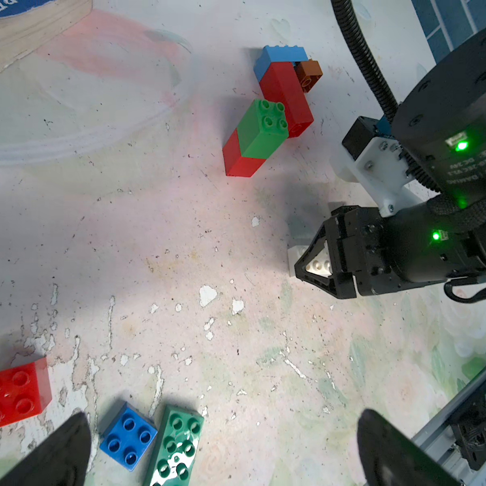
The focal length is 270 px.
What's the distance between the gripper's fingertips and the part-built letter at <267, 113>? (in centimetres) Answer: About 23.9 centimeters from the part-built letter at <267, 113>.
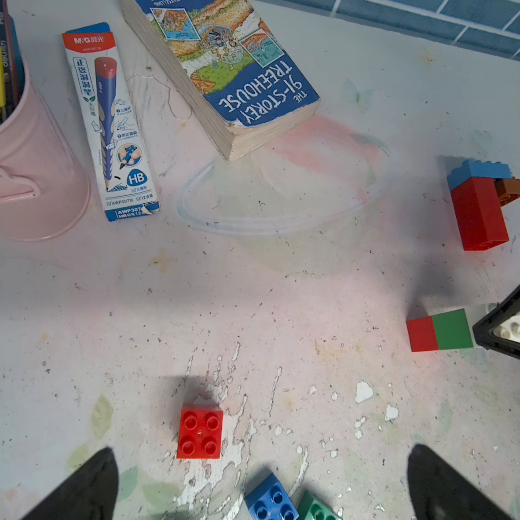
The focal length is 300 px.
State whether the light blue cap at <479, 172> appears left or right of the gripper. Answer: Right for the light blue cap at <479, 172>.
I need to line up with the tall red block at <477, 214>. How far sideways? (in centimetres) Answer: It comes to 25.2 centimeters right.
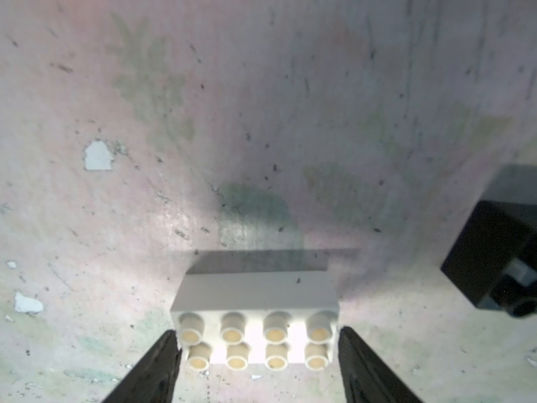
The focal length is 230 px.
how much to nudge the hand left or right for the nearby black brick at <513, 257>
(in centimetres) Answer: About 8.2 centimeters right.
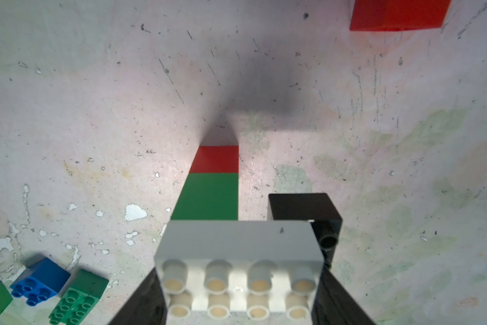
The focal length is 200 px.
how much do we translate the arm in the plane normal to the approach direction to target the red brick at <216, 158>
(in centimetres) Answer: That's 1.4 centimeters left and 1.8 centimeters up.
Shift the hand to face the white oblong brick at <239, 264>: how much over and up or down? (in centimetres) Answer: Slide 0.1 centimeters right and 2.8 centimeters up.
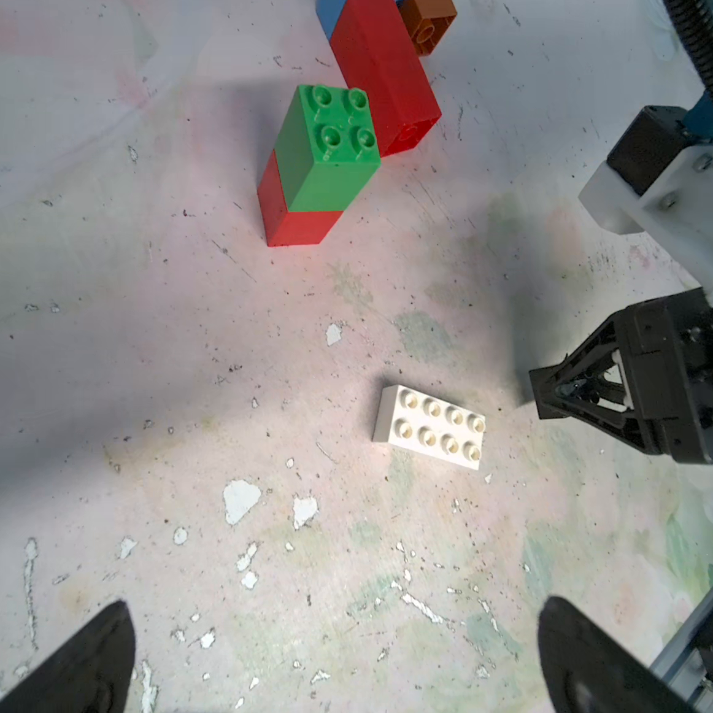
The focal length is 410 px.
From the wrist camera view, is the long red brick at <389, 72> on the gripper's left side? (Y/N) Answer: N
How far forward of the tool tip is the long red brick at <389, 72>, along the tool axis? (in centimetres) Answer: 22.3 centimeters ahead.
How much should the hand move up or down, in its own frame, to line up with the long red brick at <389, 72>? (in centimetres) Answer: Should be 12.4 centimeters up.
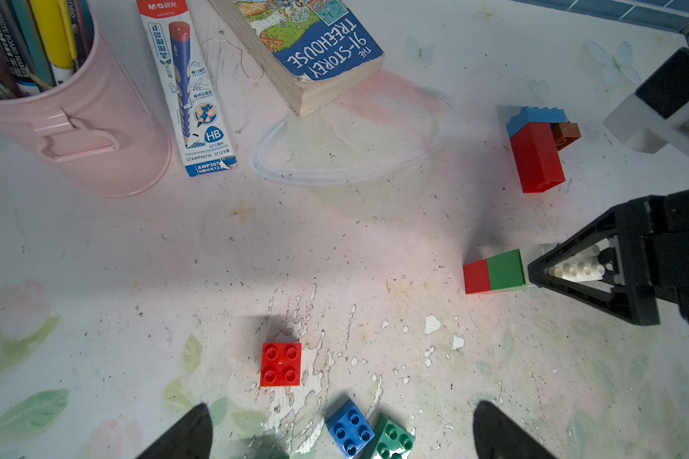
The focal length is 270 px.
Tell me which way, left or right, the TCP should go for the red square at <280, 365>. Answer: Left, I think.
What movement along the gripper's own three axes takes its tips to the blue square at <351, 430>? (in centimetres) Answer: Looks like 0.8 centimeters right, 15.2 centimeters down and 8.5 centimeters forward.
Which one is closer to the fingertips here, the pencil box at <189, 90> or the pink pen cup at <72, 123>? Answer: The nearer one: the pink pen cup.
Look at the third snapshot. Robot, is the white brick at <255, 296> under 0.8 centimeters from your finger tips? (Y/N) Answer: N
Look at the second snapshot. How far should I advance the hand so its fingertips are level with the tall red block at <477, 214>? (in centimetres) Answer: Estimated 28.0 centimeters.
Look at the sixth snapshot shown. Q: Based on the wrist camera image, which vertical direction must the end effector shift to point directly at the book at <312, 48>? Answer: Go up to aim at the book at <312, 48>.
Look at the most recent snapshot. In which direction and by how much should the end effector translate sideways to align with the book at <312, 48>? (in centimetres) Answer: Best guess: 3.3 centimeters left.
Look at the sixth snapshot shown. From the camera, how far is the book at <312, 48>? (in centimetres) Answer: Its depth is about 29.3 centimeters.
